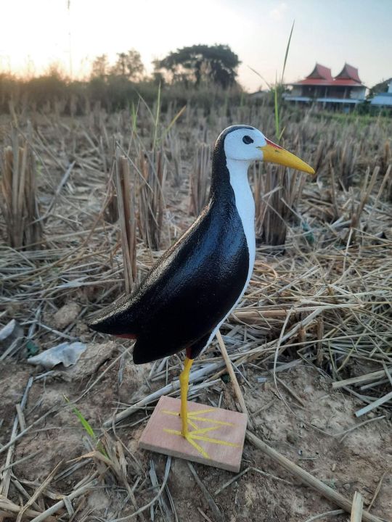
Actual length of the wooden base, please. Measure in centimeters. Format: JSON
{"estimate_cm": 9.2}
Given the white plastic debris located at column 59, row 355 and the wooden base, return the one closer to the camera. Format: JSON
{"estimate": "wooden base"}
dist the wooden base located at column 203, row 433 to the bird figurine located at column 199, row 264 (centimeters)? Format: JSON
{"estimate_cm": 18.1}
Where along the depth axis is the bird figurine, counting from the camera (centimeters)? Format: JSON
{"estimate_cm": 32.8}
